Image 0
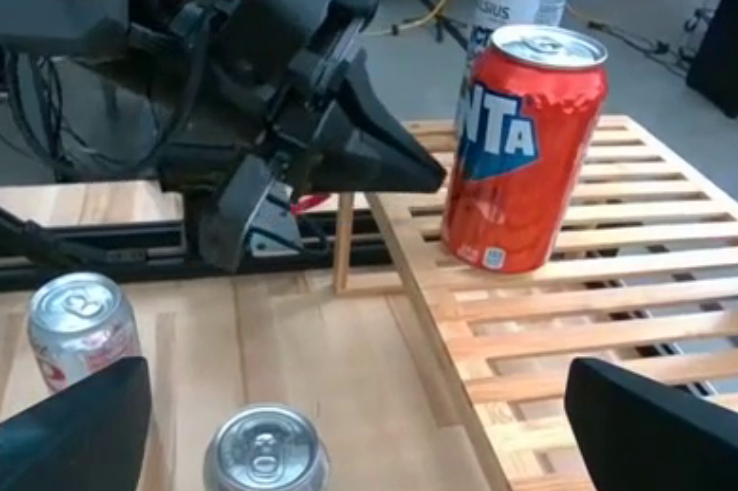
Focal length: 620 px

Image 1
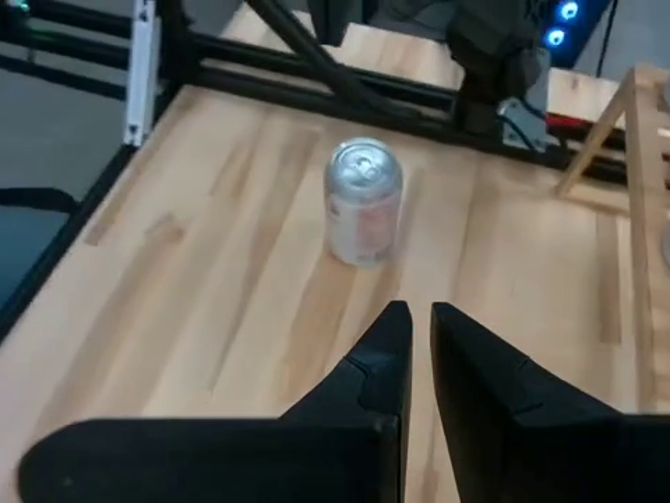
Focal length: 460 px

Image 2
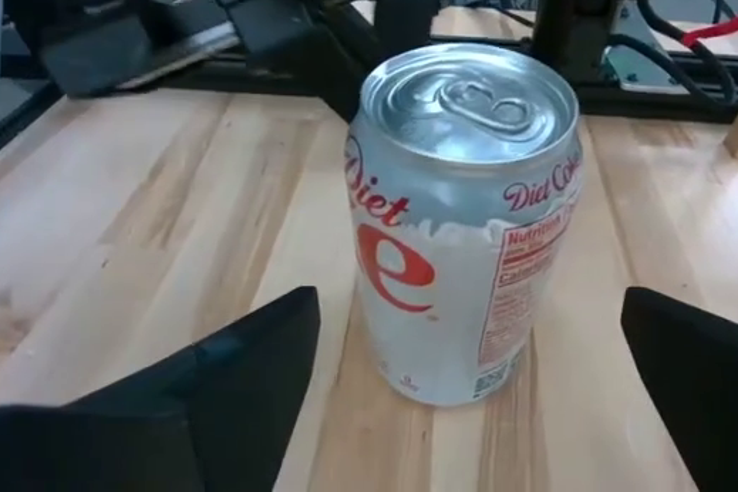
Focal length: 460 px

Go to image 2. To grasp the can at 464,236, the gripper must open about 5.7 centimetres.
